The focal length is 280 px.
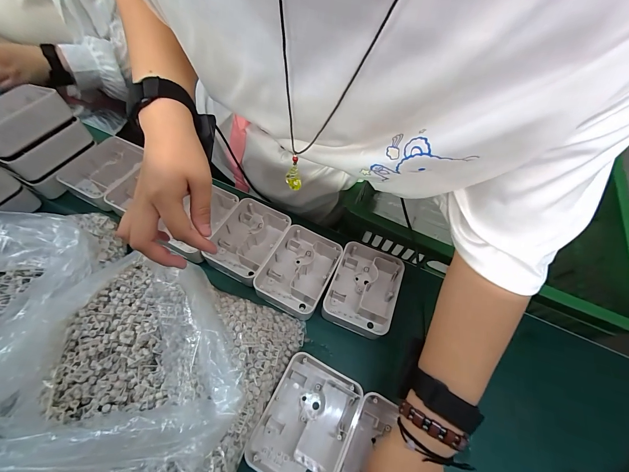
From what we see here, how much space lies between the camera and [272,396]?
0.338 m

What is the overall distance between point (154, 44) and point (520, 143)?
330mm

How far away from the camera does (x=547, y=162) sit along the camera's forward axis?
190 millimetres

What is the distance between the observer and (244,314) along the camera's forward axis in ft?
1.177

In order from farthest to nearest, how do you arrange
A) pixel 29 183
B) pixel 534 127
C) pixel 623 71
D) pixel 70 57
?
pixel 70 57 > pixel 29 183 > pixel 534 127 > pixel 623 71

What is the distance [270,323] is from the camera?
37.0cm

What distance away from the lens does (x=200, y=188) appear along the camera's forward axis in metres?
0.254

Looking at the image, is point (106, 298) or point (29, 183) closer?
point (106, 298)

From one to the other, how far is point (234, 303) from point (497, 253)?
11.93 inches

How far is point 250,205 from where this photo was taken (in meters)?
0.491

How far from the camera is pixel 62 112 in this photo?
1.492 feet

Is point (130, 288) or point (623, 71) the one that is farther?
point (130, 288)

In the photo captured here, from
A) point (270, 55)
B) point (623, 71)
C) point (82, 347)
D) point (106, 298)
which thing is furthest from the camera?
point (106, 298)

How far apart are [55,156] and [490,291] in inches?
25.78

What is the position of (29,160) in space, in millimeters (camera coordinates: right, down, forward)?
(-445, -118, 435)

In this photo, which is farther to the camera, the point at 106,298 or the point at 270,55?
the point at 106,298

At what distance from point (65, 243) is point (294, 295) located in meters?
0.307

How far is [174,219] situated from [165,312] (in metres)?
0.155

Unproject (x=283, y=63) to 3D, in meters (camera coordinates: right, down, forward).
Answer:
(-0.023, -0.126, 0.204)

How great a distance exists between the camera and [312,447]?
0.342 meters

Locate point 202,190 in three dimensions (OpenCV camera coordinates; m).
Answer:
(-0.103, -0.042, 0.257)

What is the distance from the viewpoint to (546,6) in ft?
0.445

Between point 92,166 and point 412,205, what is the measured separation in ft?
2.630
